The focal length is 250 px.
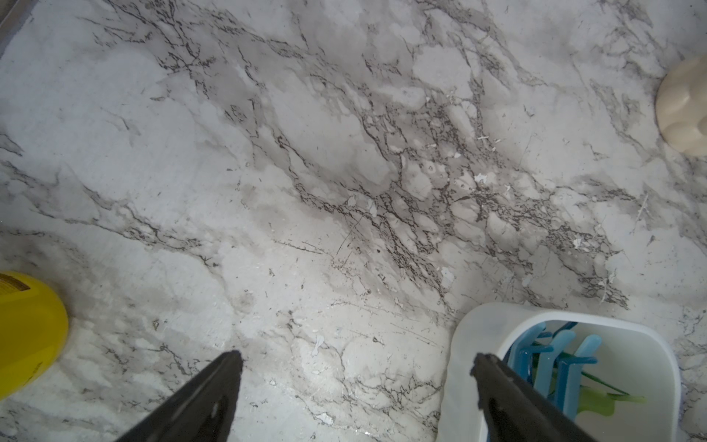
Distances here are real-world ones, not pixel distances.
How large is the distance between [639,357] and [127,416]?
384 millimetres

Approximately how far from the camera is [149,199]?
7.03 inches

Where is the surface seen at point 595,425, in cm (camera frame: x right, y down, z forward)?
(21.8, 17.2, 22.5)

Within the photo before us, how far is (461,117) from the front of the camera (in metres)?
0.22

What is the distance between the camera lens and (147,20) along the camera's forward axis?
177 millimetres

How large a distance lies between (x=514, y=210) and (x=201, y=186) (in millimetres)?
270

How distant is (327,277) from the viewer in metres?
0.20

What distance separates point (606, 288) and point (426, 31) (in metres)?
0.30

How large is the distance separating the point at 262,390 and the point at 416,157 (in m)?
0.22

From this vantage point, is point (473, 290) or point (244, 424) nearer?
point (244, 424)

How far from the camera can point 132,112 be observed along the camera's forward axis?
0.18m

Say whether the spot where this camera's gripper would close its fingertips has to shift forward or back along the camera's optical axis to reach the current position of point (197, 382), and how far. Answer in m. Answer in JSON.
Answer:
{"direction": "back", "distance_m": 0.019}

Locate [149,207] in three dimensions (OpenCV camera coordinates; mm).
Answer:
(-149, -11, 179)

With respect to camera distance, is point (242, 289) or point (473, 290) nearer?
point (242, 289)

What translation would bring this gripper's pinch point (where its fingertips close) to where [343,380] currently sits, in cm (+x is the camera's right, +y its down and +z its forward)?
(-1.1, 7.0, 11.0)

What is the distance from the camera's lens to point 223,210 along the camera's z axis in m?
0.19

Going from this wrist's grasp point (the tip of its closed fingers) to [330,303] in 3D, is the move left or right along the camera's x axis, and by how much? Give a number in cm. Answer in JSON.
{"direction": "left", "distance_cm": 2.1}

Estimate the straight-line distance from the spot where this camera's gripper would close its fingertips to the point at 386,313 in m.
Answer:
0.12

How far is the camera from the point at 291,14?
19.5 cm

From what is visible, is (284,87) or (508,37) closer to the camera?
(284,87)

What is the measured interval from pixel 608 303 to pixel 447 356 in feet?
0.60

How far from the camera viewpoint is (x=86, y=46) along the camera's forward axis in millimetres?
171

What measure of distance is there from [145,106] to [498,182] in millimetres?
291

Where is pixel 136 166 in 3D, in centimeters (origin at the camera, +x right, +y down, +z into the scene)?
(-15.7, -3.9, 17.7)

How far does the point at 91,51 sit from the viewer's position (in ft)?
0.56
